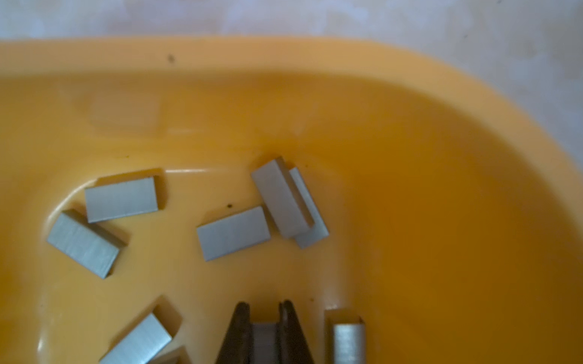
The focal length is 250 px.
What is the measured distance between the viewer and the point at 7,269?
0.266ft

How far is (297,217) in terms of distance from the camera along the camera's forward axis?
9.4cm

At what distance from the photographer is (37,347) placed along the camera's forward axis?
9.1 cm

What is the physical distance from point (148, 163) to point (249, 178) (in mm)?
40

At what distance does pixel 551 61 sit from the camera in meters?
0.117

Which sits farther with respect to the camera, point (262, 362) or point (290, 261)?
point (290, 261)

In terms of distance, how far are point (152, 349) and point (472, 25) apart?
0.581 ft

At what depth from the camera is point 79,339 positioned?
0.094 meters

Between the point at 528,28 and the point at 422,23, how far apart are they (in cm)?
4.4

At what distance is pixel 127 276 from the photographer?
0.095 meters

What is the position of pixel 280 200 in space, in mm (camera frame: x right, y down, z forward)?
(-5, 6, 94)

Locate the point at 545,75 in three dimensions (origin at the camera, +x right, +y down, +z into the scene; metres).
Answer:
(0.105, -0.042, 0.117)

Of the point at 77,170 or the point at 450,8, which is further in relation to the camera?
the point at 450,8

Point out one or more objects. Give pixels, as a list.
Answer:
- yellow tray (255,54)

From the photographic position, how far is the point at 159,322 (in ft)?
0.300

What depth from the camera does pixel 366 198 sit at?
0.328 ft

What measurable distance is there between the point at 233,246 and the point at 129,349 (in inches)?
2.11
